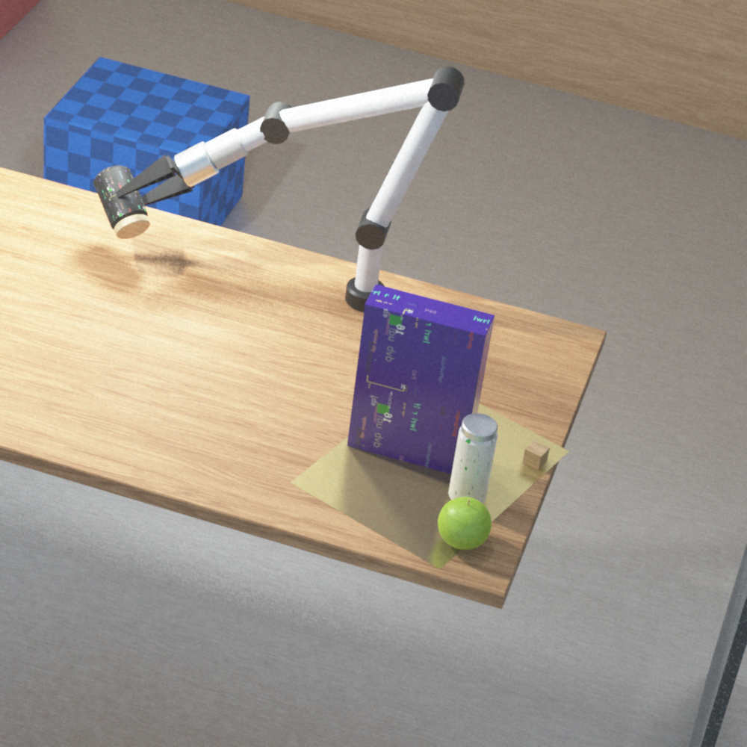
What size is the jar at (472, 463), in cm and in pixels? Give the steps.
Physical span: about 13.4 cm
Endpoints: (467, 496), (481, 414)
Apparent span = sqrt((481 - 467)^2 + (496 - 414)^2) = 83 px
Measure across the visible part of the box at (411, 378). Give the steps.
Physical span: about 19.9 cm
Endpoints: (357, 364), (480, 396)
Apparent span = sqrt((480 - 357)^2 + (396 - 364)^2) = 127 px
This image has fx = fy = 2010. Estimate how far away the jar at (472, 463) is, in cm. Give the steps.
Distance from the camera = focal length * physical span / apparent span = 2010 * 13.4 / 83 = 324.5 cm
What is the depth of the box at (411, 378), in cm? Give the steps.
Distance from the camera = focal length * physical span / apparent span = 2010 * 19.9 / 127 = 315.0 cm
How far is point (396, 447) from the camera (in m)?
3.211
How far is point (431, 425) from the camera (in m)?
3.164
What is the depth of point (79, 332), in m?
3.399
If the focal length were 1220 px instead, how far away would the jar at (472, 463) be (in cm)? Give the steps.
Distance from the camera = focal length * physical span / apparent span = 1220 * 13.4 / 83 = 197.0 cm
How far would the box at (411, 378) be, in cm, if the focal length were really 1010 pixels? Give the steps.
Distance from the camera = focal length * physical span / apparent span = 1010 * 19.9 / 127 = 158.3 cm
